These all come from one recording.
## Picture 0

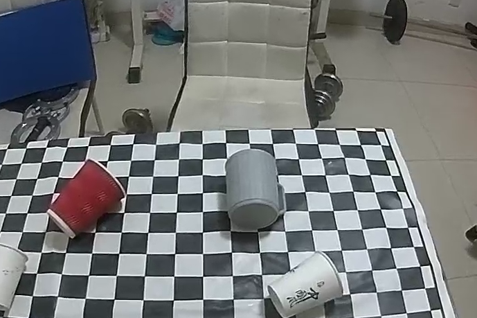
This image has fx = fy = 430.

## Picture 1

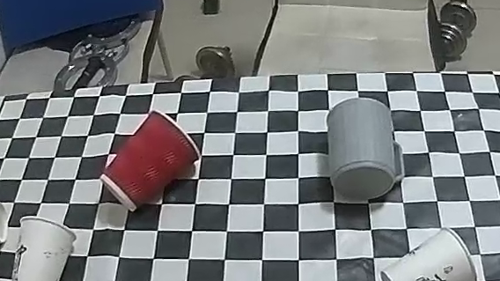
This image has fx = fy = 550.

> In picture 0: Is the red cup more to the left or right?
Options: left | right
left
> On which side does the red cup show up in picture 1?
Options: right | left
left
